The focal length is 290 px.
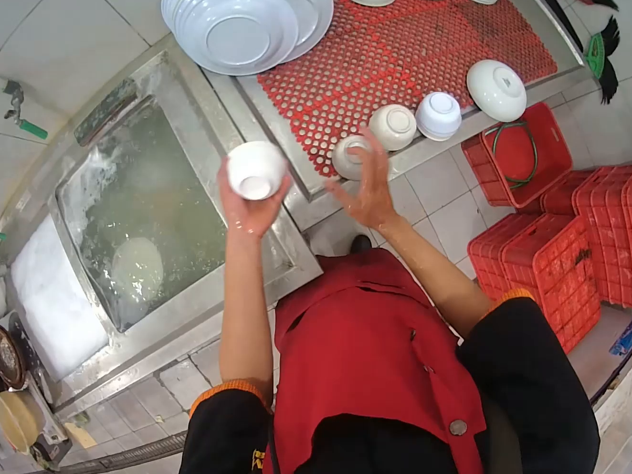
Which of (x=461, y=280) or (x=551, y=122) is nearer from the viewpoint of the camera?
(x=461, y=280)

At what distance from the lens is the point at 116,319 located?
1.980 feet

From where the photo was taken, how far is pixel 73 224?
0.581 m

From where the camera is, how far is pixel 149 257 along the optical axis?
60.8cm

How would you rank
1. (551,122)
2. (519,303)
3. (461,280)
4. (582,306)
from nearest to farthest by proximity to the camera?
1. (519,303)
2. (461,280)
3. (582,306)
4. (551,122)

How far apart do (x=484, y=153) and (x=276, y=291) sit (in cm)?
121.7

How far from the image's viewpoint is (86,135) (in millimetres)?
509

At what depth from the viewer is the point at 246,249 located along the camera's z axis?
43.9 centimetres

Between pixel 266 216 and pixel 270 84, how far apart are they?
31.5 centimetres

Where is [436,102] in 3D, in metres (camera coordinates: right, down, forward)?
(0.231, -0.266, 0.493)

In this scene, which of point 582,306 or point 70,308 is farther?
point 582,306

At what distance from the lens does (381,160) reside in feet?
1.504

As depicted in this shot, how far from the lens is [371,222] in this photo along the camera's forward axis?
473 mm

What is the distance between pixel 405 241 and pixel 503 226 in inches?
47.61

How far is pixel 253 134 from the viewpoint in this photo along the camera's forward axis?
22.25 inches

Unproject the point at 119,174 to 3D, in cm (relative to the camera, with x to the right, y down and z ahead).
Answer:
(-47.7, -16.3, 58.8)

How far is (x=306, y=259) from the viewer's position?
0.579 metres

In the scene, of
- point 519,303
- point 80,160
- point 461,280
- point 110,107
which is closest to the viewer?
point 519,303

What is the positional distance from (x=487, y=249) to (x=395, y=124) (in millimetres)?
1059

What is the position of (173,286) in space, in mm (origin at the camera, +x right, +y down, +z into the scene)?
(-328, 109, 614)

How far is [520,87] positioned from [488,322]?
58.2 cm

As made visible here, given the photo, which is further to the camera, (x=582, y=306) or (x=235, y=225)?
(x=582, y=306)

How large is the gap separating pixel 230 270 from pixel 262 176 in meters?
0.148
